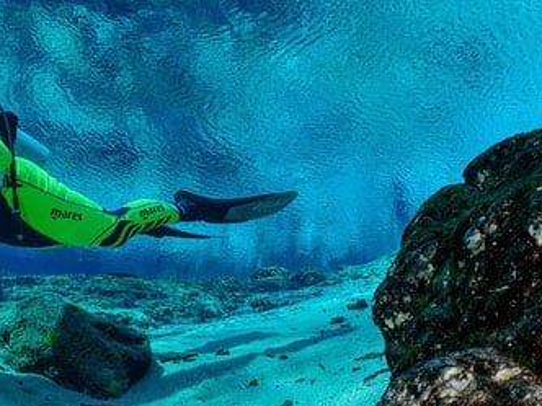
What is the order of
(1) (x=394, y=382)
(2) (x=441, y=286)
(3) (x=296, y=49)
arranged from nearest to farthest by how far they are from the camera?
1. (1) (x=394, y=382)
2. (2) (x=441, y=286)
3. (3) (x=296, y=49)

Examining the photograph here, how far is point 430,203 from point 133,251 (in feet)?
116

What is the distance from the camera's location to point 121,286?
1193 cm

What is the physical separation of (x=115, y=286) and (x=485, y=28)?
48.0ft

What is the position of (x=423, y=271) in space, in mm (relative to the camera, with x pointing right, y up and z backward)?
(588, -267, -2983)

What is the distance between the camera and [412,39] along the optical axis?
72.2 feet

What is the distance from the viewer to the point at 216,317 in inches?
427

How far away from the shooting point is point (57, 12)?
719 inches

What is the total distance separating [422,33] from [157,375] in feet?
57.1

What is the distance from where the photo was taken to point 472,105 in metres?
26.5

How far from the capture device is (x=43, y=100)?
22.9m

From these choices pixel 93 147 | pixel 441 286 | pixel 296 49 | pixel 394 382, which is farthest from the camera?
pixel 93 147

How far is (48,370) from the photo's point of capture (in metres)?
6.04

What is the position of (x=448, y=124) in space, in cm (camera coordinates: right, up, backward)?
(657, 307, -2827)

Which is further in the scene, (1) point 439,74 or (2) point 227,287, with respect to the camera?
(1) point 439,74

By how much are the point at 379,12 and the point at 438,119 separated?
27.6 feet

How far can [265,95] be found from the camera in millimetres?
24257

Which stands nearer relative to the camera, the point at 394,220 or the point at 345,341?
the point at 345,341

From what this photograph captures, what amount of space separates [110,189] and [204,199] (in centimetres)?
2171

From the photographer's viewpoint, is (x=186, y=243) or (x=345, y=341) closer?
(x=345, y=341)

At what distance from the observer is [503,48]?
22.6 meters

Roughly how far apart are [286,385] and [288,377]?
10.0 inches

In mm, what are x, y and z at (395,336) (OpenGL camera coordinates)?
(476, -528, -2971)
